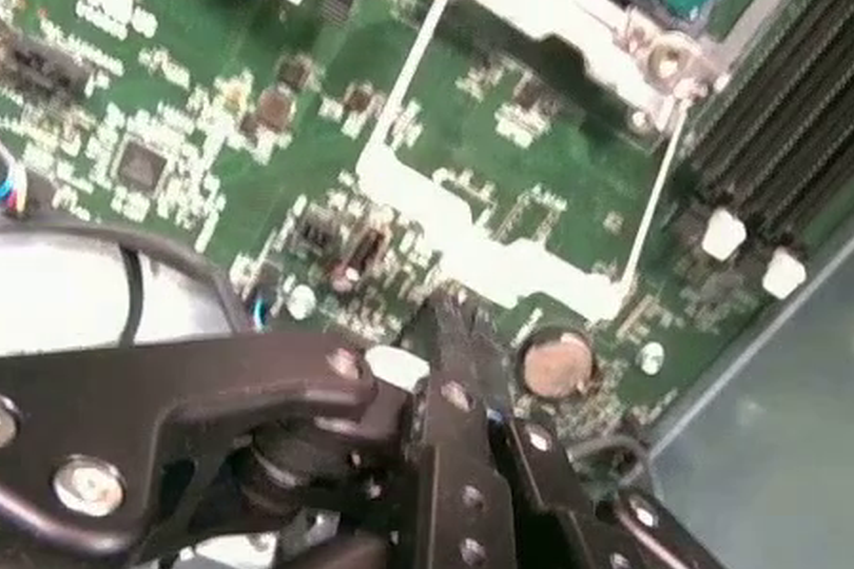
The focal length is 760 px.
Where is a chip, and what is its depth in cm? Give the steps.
Pixel: (141, 166)
Edges: (120, 158), (161, 178)
Size in pixels = √((161 - 120)² + (178 - 158)²) = 46 px
Real size ≈ 1.1 cm
Depth = focal length × real size / size in pixels = 760 × 1.1 / 46 = 18.2 cm
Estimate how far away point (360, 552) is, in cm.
8.3
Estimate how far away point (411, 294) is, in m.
0.21
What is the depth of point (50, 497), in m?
0.07
